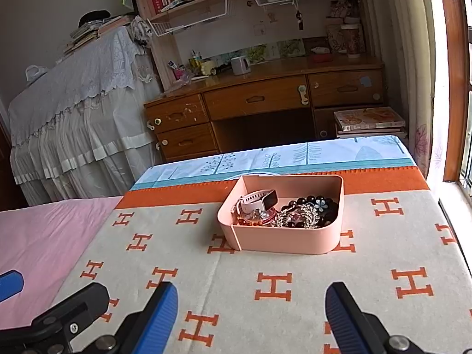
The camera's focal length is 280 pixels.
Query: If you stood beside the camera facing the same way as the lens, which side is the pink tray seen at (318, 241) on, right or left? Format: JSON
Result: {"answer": "right"}
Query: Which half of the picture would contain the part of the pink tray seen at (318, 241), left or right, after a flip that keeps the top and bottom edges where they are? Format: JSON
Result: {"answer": "left"}
